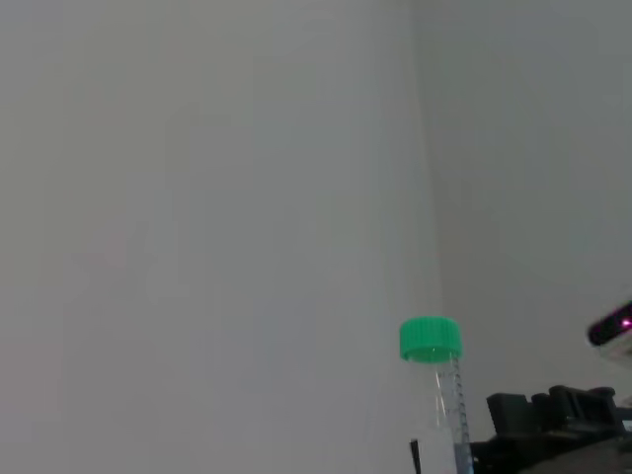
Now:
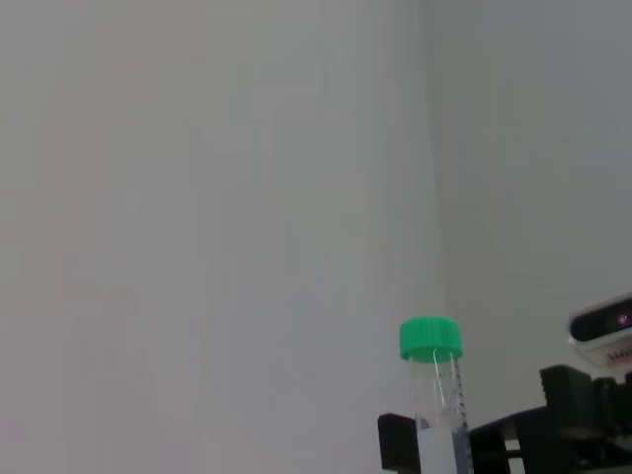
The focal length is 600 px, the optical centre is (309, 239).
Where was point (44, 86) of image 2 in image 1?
[27, 79]
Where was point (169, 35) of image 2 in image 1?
[152, 22]
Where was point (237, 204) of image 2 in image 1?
[227, 193]
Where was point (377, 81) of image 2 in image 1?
[364, 63]
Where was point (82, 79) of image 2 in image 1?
[65, 71]
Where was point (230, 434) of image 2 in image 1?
[229, 422]
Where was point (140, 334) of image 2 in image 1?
[135, 327]
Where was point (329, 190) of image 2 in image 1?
[319, 175]
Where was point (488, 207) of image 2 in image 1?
[479, 188]
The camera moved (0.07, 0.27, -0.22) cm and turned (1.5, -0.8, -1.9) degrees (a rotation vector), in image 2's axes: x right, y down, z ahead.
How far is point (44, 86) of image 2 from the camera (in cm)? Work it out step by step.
In image 1: (27, 79)
Lens distortion: small
Corrected for the turn = (27, 79) rotated by (-1.5, 0.8, 1.9) degrees = (44, 88)
Parallax in y = 88 - 86 = 2 px, too small to triangulate
Estimated depth ~ 48.3 cm
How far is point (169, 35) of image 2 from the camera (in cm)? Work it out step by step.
In image 1: (152, 22)
Lens distortion: small
Corrected for the turn = (152, 22) rotated by (-1.5, 0.8, 1.9) degrees = (169, 35)
Parallax in x = 169 - 169 = 0 px, too small to triangulate
Estimated depth ~ 57.8 cm
